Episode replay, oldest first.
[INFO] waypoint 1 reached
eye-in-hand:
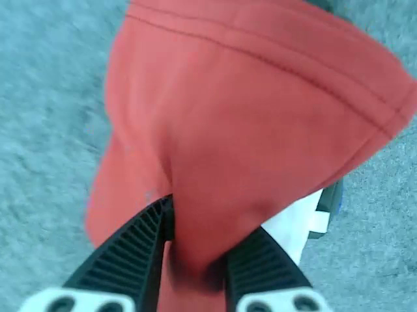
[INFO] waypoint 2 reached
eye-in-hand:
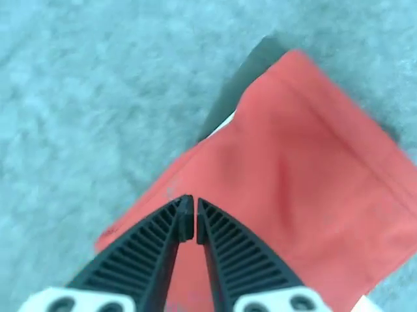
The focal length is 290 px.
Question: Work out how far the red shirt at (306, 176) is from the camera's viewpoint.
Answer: 22.6 cm.

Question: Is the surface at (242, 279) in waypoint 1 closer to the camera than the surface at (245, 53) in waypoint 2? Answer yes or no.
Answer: Yes.

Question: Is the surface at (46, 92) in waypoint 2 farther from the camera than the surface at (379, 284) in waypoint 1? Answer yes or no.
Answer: No.

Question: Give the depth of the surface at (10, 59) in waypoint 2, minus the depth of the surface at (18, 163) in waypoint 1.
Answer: -4.2 cm.

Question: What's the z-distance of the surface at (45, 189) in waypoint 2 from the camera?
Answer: 22.7 cm.

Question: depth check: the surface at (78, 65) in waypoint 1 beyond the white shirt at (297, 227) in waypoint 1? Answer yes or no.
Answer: Yes.

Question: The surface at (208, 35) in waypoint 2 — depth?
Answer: 23.5 cm.

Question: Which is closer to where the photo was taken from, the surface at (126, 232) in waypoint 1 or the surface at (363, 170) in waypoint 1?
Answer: The surface at (126, 232) in waypoint 1.

